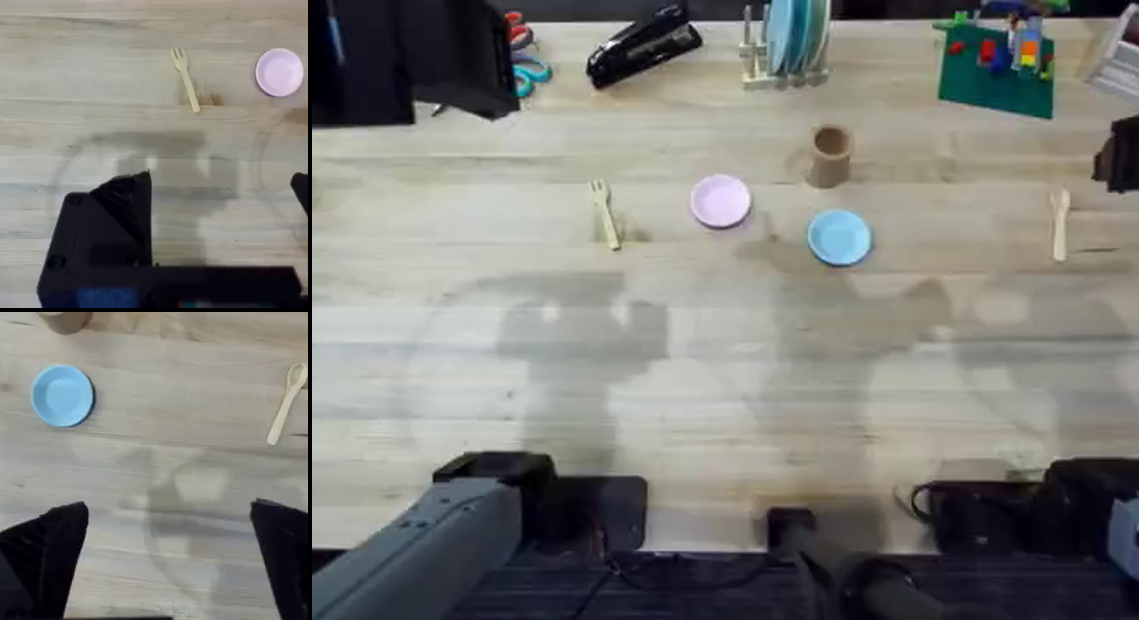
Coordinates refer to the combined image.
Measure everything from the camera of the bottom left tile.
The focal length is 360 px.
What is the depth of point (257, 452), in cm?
46.8
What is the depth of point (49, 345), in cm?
46.7
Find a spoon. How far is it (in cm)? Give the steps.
Position in the image: (286, 403)
Opposite edges: (266, 441), (303, 363)
Apparent size = √((303 − 266)² + (441 − 363)²) = 86 px
Real size ≈ 11.0 cm
Depth = focal length × real size / apparent size = 360 × 11.0 / 86 = 46.0 cm
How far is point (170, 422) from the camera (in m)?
0.468
